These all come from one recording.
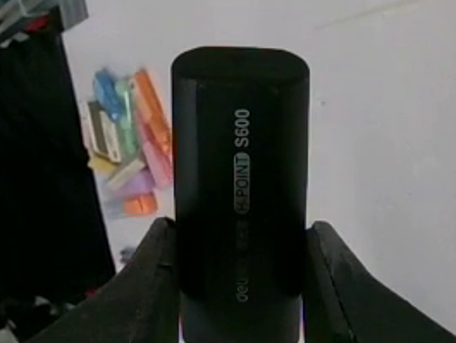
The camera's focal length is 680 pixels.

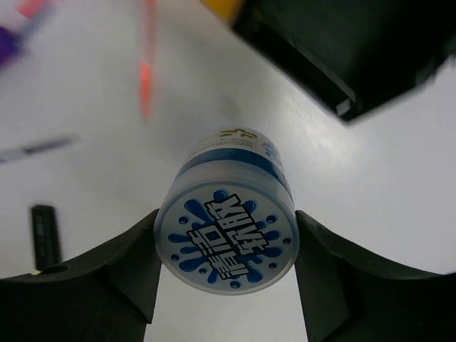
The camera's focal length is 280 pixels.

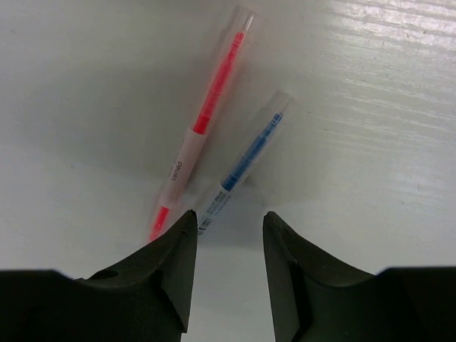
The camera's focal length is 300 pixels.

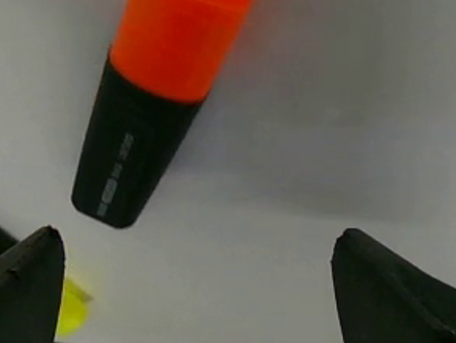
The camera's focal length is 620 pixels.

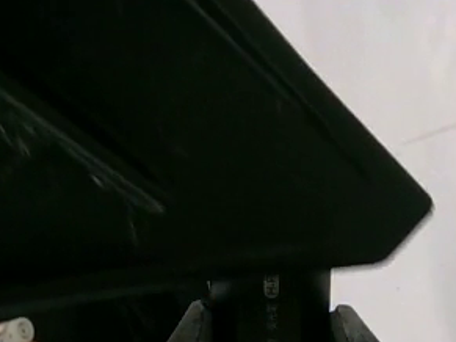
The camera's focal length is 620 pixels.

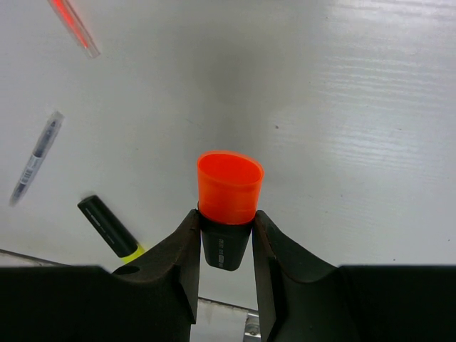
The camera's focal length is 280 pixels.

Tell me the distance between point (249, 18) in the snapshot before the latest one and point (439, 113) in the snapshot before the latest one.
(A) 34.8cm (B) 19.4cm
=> (A) 34.8cm
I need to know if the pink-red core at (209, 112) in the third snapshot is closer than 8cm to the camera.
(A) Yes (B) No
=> (B) No
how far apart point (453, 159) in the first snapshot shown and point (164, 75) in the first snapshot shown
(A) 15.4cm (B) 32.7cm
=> (B) 32.7cm
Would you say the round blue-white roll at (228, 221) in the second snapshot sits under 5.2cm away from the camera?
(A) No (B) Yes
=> (A) No
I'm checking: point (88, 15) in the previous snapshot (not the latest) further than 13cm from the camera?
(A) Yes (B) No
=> (B) No
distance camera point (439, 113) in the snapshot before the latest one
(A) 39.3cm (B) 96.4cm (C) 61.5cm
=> (A) 39.3cm
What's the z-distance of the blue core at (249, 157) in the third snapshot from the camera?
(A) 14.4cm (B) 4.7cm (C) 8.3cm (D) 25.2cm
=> (A) 14.4cm
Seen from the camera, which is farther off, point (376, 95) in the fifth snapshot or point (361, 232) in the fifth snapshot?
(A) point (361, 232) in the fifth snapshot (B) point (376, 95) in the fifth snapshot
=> (B) point (376, 95) in the fifth snapshot
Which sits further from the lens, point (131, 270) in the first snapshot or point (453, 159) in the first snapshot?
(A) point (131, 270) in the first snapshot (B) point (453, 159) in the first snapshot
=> (B) point (453, 159) in the first snapshot
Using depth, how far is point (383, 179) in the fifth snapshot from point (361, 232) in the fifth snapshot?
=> 0.8cm
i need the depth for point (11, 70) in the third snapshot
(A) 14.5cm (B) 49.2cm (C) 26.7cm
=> (A) 14.5cm
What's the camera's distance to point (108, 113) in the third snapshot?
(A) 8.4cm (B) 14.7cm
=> (B) 14.7cm
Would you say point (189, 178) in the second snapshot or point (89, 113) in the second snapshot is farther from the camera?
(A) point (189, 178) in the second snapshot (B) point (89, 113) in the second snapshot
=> (B) point (89, 113) in the second snapshot
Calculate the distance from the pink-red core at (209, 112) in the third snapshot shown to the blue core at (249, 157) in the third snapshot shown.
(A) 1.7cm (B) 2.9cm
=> (B) 2.9cm
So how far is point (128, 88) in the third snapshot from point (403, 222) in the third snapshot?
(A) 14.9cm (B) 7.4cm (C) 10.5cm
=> (A) 14.9cm
